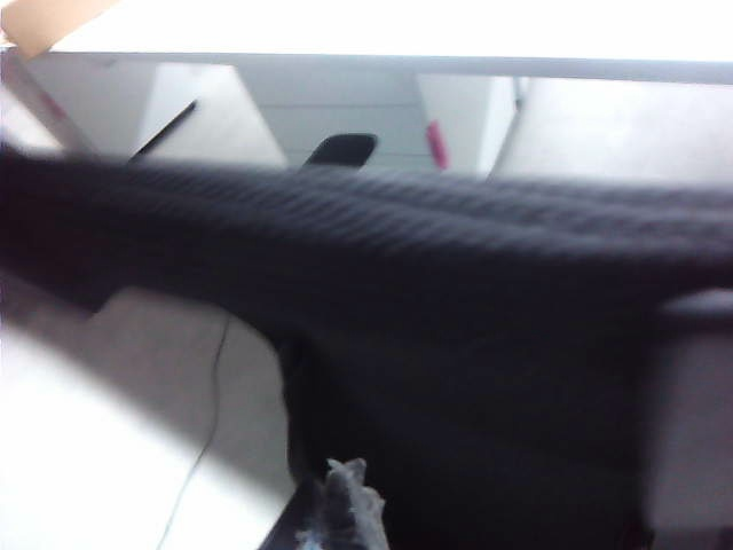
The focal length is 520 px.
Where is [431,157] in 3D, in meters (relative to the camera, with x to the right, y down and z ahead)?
(0.123, -0.245, 1.101)

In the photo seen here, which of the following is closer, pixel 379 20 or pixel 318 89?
pixel 379 20

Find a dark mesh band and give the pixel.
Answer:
(379, 228)

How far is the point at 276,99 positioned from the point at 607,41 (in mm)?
860

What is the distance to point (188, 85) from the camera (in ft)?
9.822

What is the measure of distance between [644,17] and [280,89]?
2.753 ft

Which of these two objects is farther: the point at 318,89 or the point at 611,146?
the point at 611,146

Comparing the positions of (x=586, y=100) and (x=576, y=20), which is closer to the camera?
(x=576, y=20)

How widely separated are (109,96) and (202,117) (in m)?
0.456

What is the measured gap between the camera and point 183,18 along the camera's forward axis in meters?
0.832

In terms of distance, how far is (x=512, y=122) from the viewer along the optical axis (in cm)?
158.1

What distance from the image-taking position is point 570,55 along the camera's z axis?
0.462 meters

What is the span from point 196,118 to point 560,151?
2.087 metres

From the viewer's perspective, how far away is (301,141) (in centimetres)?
126.8

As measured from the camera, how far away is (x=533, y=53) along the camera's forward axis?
0.482 metres

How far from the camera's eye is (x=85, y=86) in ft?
8.482

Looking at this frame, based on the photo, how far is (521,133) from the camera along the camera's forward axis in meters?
1.566

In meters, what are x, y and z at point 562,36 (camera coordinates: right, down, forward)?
(0.174, -0.217, 0.480)
